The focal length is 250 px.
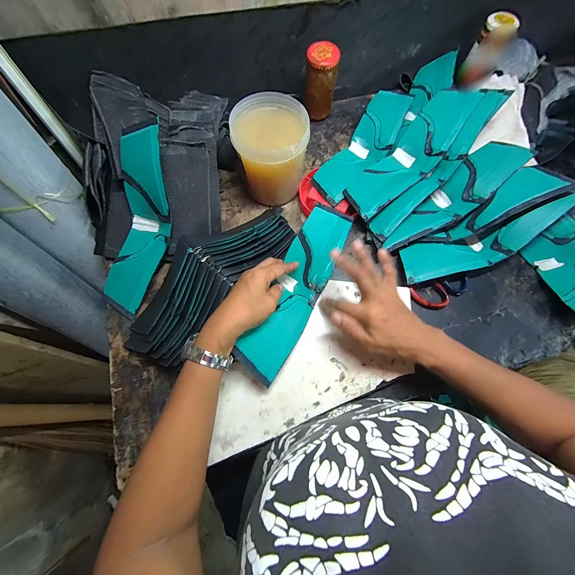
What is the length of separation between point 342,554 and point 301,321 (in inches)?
9.41

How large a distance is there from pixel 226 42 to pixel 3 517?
1205 mm

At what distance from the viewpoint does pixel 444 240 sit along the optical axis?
429mm

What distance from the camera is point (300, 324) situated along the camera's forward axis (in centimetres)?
35.8

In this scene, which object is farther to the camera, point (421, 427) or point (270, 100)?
point (270, 100)

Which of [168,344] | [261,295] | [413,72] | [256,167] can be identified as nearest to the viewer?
[261,295]

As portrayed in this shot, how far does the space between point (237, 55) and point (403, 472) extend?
68.7 cm

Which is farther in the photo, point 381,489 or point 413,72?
point 413,72

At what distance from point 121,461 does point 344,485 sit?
311 millimetres

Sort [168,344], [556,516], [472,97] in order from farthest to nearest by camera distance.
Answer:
[472,97], [168,344], [556,516]

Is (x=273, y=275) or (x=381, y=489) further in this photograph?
(x=273, y=275)

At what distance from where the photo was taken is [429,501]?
172 millimetres

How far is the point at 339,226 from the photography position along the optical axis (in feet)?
1.314

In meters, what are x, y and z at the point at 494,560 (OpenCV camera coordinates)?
(0.121, 0.160, 0.143)

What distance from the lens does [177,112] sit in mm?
413

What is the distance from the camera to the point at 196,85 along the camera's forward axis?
49.8 cm

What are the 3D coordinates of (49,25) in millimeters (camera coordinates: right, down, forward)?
(-376, -413, 387)

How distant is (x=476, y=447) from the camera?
0.642 feet

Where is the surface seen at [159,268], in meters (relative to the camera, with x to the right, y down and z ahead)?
(-0.218, -0.031, 0.417)

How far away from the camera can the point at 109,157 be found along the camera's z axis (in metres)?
0.389

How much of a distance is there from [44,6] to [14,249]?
0.369m

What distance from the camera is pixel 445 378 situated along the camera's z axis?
12.18 inches

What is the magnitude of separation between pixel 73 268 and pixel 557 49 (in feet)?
4.324
